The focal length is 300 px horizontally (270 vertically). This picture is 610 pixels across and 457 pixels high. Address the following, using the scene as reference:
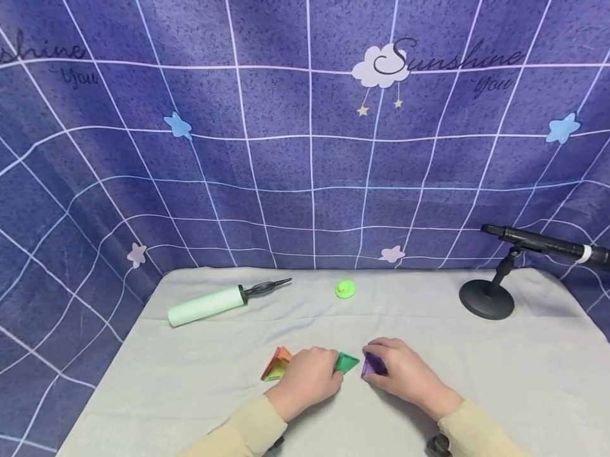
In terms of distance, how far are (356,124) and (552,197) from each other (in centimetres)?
44.3

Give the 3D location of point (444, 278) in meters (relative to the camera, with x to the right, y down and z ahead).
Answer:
(0.351, 0.138, 0.741)

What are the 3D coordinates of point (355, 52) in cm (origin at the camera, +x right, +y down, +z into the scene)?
(6.6, -25.4, 39.1)

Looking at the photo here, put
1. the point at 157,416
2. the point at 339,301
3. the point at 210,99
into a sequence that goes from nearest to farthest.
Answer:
the point at 210,99 < the point at 157,416 < the point at 339,301

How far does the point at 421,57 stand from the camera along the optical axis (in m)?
0.395

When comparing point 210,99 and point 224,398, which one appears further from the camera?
point 224,398

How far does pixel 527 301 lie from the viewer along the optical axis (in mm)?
664

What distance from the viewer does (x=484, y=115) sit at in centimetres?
47.2

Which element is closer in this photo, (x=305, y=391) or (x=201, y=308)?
(x=305, y=391)

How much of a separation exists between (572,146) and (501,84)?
18.8 cm

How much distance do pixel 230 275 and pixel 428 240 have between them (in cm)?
50.4

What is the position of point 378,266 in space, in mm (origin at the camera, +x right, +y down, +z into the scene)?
(188, 107, 757)

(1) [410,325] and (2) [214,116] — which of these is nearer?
(2) [214,116]

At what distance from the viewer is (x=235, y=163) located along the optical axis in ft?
1.727

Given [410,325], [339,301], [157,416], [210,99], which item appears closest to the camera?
[210,99]

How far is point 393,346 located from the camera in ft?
1.728

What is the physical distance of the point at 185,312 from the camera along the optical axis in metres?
0.677

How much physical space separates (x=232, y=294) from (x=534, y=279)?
73.1 centimetres

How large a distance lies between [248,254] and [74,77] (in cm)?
48.1

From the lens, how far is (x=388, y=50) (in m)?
0.387

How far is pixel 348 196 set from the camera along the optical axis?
0.587m

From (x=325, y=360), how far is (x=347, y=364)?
0.286 feet

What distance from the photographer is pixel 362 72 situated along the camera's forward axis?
408mm
